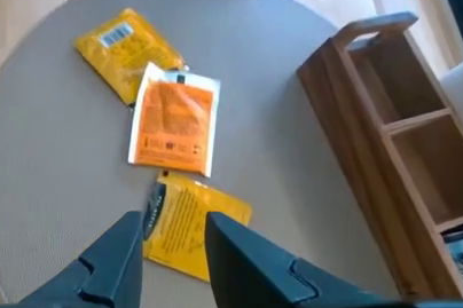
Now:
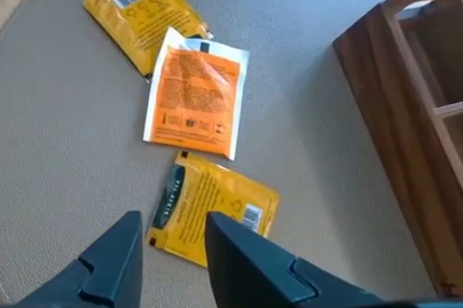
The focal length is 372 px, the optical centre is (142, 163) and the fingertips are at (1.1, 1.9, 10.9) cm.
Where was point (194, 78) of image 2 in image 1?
[173, 106]
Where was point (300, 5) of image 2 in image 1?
[265, 38]
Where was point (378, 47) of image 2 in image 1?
[333, 75]
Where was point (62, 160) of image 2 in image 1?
[57, 182]
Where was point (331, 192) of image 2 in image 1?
[299, 203]
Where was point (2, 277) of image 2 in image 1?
[5, 287]
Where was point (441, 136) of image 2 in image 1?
[389, 150]
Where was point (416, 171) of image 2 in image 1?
[372, 181]
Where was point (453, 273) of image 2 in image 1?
[410, 271]
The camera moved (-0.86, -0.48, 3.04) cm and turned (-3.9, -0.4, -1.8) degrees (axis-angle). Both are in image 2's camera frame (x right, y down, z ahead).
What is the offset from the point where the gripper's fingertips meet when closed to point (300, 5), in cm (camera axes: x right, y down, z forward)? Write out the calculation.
Same point in image 1: (265, 38)
Lens distortion: small
With the camera's turn undone = (265, 38) rotated by (3.9, 0.4, 1.8) degrees = (275, 13)
Shift in x = 275 − 300 = -25 px
Pixels from centre = 275 − 142 = 133 px
Depth = (focal length × move right − pixels from centre × move ahead) ÷ shift = (372 × (-0.86) − 133 × 3.04) ÷ (-25) = (-319.92 − 404.32) ÷ (-25) = -724.24 ÷ (-25) = 29.0 cm
Right of the camera ≈ 12.5 cm
Down from the camera ≈ -12.5 cm
From the fingertips = (right, down, depth) − fingertips = (12.5, -12.5, 29.0) − (1.1, 1.9, 10.9) = (11.4, -14.4, 18.1) cm
Between the fingers? no
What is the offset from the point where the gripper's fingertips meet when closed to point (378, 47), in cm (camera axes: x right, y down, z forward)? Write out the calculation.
Same point in image 1: (333, 75)
Lens distortion: small
With the camera's turn undone = (333, 75) rotated by (3.9, 0.4, 1.8) degrees = (343, 54)
Shift in x = 343 − 378 = -35 px
Pixels from centre = 343 − 142 = 201 px
Depth = (focal length × move right − pixels from centre × move ahead) ÷ shift = (372 × (-0.86) − 201 × 3.04) ÷ (-35) = (-319.92 − 611.04) ÷ (-35) = -930.96 ÷ (-35) = 26.6 cm
Right of the camera ≈ 17.1 cm
Down from the camera ≈ -8.4 cm
From the fingertips = (right, down, depth) − fingertips = (17.1, -8.4, 26.6) − (1.1, 1.9, 10.9) = (16.0, -10.3, 15.7) cm
Between the fingers? no
